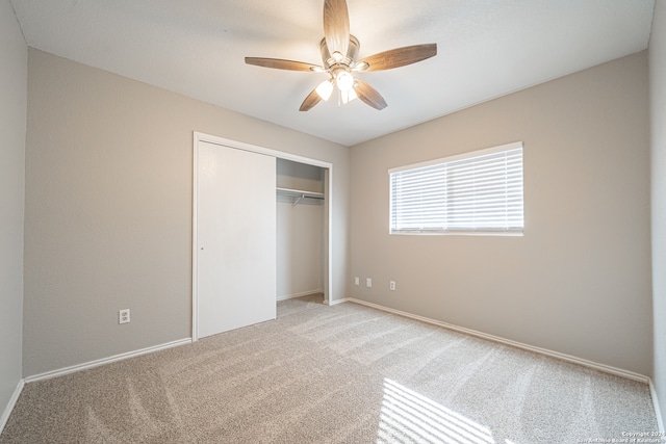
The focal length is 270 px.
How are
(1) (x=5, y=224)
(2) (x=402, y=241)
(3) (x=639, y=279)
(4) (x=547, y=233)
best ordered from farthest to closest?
(2) (x=402, y=241), (4) (x=547, y=233), (3) (x=639, y=279), (1) (x=5, y=224)

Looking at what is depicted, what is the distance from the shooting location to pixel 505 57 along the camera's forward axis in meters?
2.05

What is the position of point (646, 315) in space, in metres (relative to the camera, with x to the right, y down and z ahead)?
(2.25, 0.67, 1.91)

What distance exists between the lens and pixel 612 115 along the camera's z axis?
205cm

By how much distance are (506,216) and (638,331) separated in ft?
3.94

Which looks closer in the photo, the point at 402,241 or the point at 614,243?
the point at 614,243

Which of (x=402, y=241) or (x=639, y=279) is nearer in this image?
(x=639, y=279)

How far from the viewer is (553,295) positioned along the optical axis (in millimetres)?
2309

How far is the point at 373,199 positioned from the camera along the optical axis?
387 cm

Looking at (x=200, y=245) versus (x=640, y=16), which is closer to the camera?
(x=640, y=16)

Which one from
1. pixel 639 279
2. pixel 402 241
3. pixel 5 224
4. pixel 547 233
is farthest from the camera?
pixel 402 241

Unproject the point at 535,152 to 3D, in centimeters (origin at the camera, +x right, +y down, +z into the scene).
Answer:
(184, -63, 242)

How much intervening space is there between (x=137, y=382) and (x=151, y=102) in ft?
7.63

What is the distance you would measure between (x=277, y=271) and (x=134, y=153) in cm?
240

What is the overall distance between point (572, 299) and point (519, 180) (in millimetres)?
1116

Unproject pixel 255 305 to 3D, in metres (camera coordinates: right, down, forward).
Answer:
(-0.92, 0.99, 3.15)

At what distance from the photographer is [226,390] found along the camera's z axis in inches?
71.3

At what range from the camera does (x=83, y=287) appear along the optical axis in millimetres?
2094

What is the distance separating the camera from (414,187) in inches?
134

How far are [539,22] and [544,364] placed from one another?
251 centimetres

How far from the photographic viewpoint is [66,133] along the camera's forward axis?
205 centimetres

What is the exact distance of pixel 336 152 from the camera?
4051 millimetres

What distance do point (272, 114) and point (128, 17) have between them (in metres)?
1.51
